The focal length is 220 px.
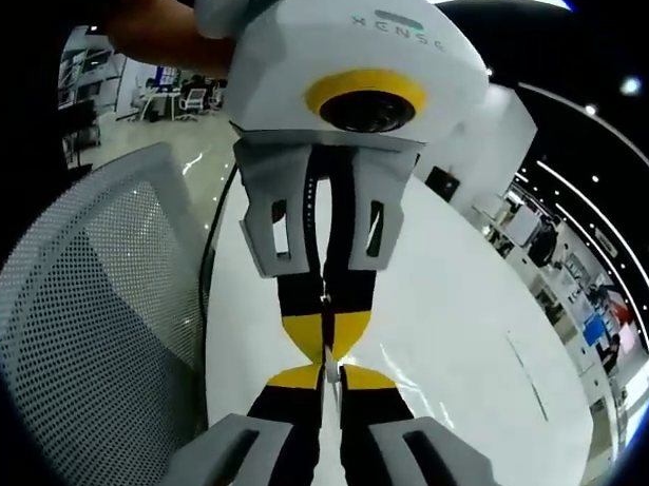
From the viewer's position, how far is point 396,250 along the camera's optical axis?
477 millimetres

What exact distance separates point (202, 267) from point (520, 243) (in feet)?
8.618

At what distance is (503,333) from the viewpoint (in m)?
0.376

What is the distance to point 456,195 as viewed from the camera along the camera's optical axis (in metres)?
2.280

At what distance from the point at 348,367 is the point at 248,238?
0.082 metres

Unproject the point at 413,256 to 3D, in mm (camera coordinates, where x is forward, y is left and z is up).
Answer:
(485, -204, -30)

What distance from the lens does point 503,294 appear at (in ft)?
1.833

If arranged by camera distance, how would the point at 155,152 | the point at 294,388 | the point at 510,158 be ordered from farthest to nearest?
the point at 510,158
the point at 155,152
the point at 294,388

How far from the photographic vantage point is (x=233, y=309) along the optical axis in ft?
0.736

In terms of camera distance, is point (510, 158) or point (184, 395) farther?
point (510, 158)

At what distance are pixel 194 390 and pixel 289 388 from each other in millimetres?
160

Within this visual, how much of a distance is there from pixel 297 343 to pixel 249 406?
10.1cm

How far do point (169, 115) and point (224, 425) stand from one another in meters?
4.772

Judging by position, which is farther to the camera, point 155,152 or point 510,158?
point 510,158

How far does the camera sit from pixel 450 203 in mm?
2351

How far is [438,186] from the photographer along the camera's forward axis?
2.334 m

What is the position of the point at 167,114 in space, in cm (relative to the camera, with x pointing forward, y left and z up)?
(287.8, 293.5, 246.3)

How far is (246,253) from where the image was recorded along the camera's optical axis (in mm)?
302

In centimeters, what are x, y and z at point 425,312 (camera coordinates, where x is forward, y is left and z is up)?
(33.8, -17.2, -11.7)

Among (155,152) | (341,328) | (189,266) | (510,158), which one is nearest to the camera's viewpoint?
(341,328)

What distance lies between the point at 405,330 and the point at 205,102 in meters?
4.891

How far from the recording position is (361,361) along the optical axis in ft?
0.748

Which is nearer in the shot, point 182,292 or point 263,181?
point 263,181
